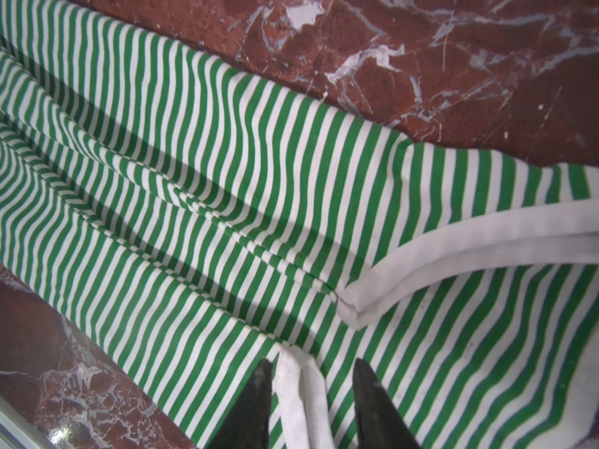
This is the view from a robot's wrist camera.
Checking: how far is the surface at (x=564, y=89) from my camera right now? The picture puts the surface at (x=564, y=89) at a depth of 11.5cm.
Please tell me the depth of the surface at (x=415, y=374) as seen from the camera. From the lens, the surface at (x=415, y=374) is about 13.1cm away.
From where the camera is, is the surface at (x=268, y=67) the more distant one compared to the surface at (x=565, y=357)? yep
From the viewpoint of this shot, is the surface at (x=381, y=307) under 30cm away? yep
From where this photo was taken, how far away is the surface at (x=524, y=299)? The camera is separated from the surface at (x=524, y=299) by 11.8cm.
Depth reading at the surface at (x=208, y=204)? The distance between the lens and the surface at (x=208, y=204) is 16.1cm.
